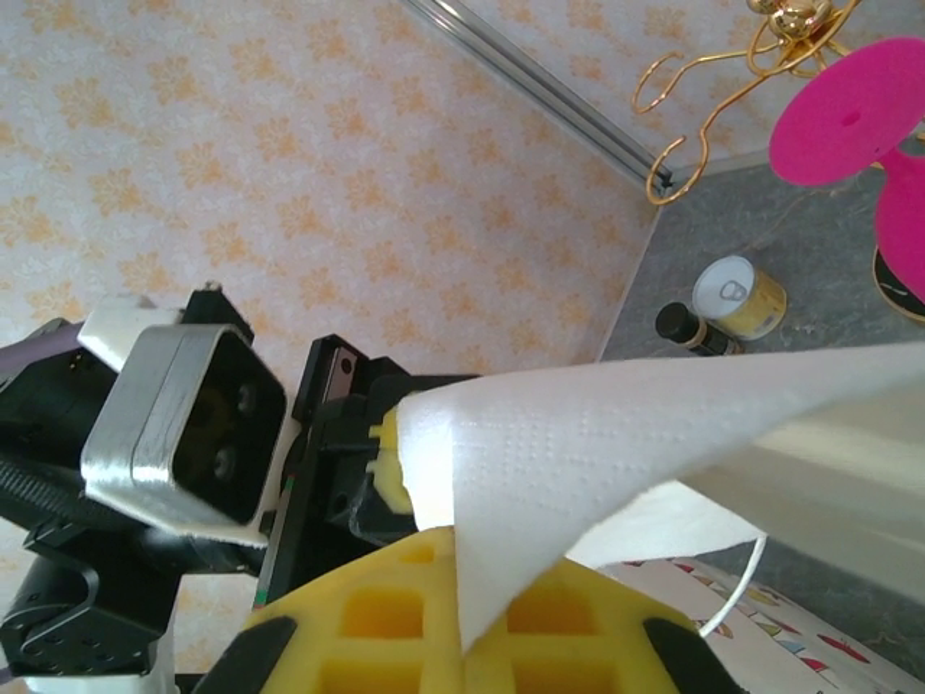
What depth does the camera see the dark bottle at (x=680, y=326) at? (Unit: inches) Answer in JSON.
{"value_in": 23.2}
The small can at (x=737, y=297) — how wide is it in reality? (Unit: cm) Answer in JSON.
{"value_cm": 9.4}
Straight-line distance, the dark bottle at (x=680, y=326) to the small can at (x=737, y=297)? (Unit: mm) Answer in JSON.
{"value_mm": 70}
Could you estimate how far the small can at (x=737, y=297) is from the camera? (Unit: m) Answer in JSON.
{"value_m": 0.593}
